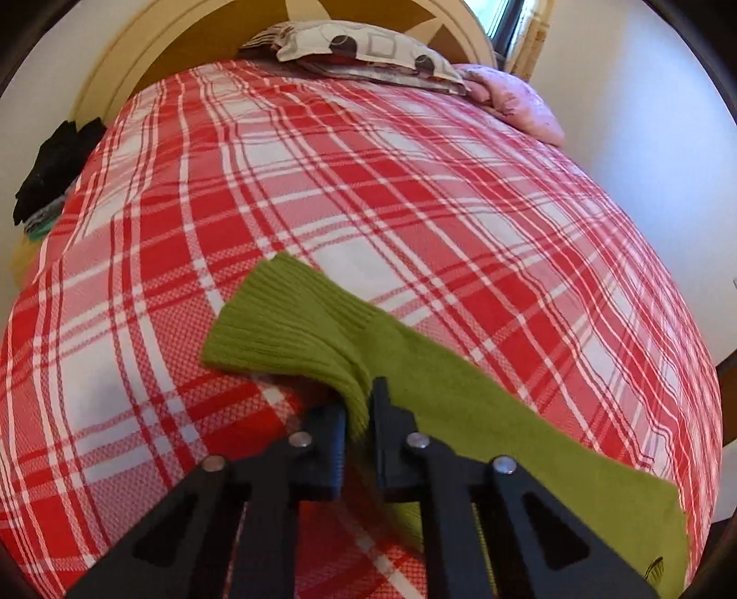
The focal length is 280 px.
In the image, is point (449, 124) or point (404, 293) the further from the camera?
point (449, 124)

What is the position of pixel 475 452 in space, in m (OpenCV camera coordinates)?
(0.055, 0.067, 0.117)

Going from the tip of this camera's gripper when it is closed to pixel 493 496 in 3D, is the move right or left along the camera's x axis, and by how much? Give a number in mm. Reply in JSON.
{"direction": "right", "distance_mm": 35}

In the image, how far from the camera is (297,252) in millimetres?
160

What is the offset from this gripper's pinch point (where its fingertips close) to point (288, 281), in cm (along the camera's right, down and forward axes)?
(-3.5, -5.1, 0.5)

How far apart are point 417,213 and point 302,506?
212 mm

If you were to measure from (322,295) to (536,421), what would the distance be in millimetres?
141

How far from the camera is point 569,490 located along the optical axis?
112 millimetres

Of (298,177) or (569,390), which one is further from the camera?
(298,177)

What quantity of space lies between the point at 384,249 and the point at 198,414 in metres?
0.144

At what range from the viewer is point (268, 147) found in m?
0.228

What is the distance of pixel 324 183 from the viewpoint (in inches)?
8.24

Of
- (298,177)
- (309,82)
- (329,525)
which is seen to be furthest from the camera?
(309,82)

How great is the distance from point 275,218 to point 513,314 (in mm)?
177

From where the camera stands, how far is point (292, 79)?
0.405m

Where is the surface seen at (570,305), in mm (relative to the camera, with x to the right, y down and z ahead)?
(199, -8, 215)

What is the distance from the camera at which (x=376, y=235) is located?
7.33 inches

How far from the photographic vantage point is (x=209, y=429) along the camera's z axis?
96 millimetres

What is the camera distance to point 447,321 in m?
0.160

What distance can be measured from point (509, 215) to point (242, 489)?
324 millimetres

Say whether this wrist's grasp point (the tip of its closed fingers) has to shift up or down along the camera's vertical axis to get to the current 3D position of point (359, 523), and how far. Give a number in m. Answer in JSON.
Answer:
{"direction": "down", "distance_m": 0.047}

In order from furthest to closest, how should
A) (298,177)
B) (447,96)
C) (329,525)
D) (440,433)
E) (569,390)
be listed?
(447,96) > (298,177) > (569,390) > (440,433) > (329,525)

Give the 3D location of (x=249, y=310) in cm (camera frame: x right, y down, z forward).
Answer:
(-5.0, -0.2, 12.2)

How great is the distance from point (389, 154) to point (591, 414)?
0.314 m

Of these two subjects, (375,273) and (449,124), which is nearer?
(375,273)

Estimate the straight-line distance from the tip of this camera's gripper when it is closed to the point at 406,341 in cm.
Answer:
3.2

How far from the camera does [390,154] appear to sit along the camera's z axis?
270 mm
